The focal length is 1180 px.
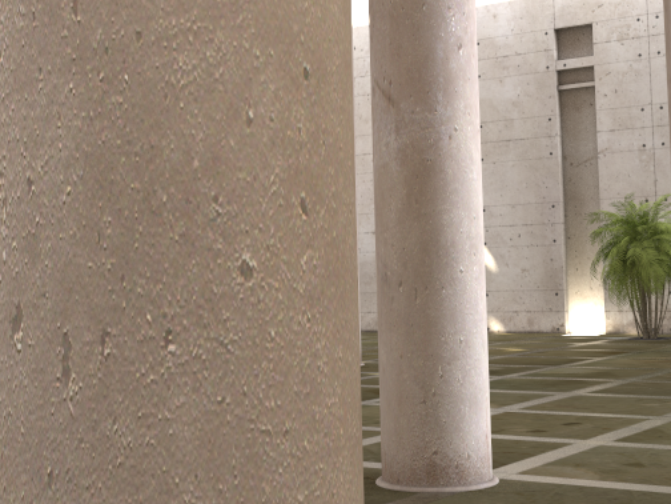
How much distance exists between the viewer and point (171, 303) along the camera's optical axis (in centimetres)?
213

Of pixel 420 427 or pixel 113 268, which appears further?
pixel 420 427

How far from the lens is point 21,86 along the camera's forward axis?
7.22 ft

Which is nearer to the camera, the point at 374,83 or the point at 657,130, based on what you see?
the point at 374,83

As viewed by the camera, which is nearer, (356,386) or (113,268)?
(113,268)

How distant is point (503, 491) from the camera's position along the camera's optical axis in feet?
27.0

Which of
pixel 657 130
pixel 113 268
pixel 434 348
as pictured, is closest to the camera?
pixel 113 268

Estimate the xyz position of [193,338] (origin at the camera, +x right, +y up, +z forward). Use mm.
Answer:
(-254, -153, 2131)

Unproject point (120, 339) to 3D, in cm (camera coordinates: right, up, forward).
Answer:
(-38, -15, 212)

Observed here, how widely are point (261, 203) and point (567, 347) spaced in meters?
21.7

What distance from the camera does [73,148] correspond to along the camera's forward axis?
2.15 metres

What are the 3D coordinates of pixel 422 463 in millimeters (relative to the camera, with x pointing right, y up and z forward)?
(607, -1463, 8303)

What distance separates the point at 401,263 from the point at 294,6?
618 centimetres

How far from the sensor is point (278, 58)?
222 cm

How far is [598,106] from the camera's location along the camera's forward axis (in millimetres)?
27835

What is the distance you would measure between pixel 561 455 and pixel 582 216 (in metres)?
19.2

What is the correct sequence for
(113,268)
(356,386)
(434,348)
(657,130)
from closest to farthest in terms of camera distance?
(113,268)
(356,386)
(434,348)
(657,130)

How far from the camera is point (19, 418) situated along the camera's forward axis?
2195mm

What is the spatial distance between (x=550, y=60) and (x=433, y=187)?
21.1 m

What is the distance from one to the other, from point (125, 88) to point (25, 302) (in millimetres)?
436

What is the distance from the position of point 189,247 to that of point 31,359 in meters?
0.36

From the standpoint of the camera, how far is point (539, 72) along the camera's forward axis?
94.1ft

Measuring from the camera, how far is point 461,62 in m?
8.42
